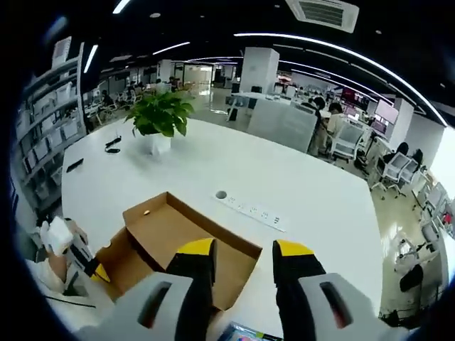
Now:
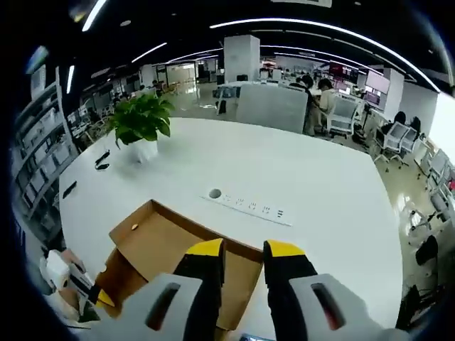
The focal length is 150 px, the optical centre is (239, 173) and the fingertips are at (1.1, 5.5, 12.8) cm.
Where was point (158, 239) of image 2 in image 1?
[169, 226]
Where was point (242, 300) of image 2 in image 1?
[237, 285]
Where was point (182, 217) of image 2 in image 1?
[195, 211]
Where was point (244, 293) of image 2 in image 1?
[239, 280]
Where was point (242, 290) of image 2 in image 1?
[237, 277]
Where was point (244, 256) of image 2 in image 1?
[241, 250]
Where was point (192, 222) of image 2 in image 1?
[202, 215]
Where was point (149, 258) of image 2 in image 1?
[159, 241]
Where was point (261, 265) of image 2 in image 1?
[256, 260]
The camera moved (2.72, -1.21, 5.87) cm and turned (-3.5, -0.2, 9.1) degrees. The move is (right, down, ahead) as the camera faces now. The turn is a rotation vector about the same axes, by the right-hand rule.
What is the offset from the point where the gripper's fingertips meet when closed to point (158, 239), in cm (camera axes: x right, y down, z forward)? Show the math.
Match in image 1: (169, 226)
Lens distortion: too large to triangulate
Depth ≈ 28.0 cm
Right of the camera ≈ -18.4 cm
Down from the camera ≈ 14.9 cm
Offset = (right, down, depth) - fingertips = (-18.4, 14.9, 28.0) - (1.1, 5.5, 12.8) = (-19.5, 9.4, 15.2) cm
Between the fingers? no
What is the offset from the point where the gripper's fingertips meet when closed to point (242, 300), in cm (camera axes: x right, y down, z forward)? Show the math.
Match in image 1: (237, 285)
Lens distortion: too large to triangulate
Depth ≈ 18.5 cm
Right of the camera ≈ 0.3 cm
Down from the camera ≈ 21.4 cm
Offset = (right, down, depth) - fingertips = (0.3, 21.4, 18.5) - (1.1, 5.5, 12.8) = (-0.8, 15.9, 5.7) cm
Between the fingers? no
